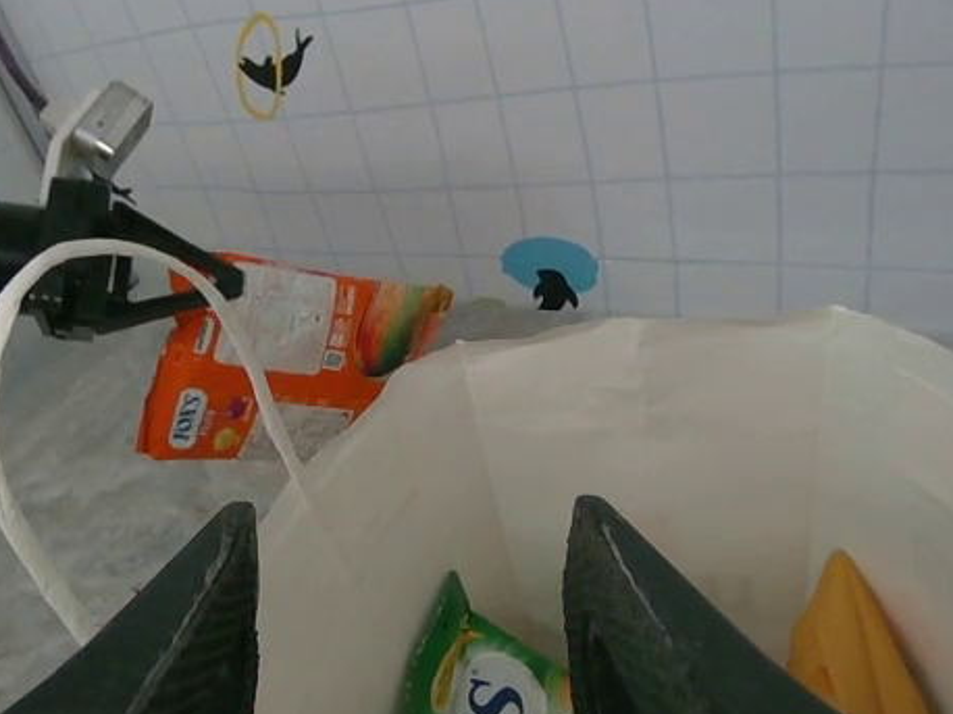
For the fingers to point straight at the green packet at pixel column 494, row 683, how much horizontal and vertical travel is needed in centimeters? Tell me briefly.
Just 3.0 cm right and 18.6 cm down.
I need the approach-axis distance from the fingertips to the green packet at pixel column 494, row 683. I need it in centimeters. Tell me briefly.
Approximately 11.6 cm.
